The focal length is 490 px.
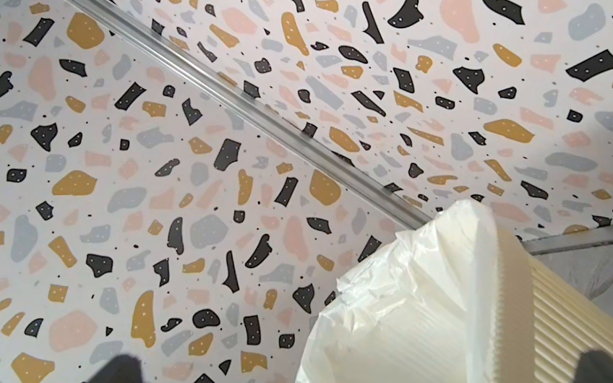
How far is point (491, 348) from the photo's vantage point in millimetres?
203

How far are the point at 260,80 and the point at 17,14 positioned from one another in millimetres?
433

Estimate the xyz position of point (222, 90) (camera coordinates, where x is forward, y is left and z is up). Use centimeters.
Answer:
(89.1, 15.0, 17.5)

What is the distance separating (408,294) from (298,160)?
57.5 centimetres

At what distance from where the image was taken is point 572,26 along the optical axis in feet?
1.35

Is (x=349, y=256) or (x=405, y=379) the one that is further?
(x=349, y=256)

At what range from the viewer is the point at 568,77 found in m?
0.47

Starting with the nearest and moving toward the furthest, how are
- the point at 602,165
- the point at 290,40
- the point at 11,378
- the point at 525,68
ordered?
the point at 525,68 → the point at 602,165 → the point at 290,40 → the point at 11,378

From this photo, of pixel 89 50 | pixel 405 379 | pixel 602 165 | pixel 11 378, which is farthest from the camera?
pixel 89 50

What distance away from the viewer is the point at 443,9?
0.48 meters

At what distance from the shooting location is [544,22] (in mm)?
424

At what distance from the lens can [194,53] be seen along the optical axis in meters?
0.87

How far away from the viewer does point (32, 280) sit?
32.27 inches

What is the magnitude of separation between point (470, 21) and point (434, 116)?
190 millimetres

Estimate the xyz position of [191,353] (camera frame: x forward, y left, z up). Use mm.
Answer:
(846, 175, -229)

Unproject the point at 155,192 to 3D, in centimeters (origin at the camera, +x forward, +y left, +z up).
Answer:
(87.1, 25.1, 0.6)

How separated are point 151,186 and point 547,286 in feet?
2.42

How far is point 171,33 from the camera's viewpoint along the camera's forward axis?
2.793 feet

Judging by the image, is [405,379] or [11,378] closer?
[405,379]

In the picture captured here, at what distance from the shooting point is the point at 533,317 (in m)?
0.22

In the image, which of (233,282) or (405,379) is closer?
(405,379)

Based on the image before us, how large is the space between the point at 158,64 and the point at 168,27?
3.01 inches

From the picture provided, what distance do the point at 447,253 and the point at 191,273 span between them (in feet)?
2.01
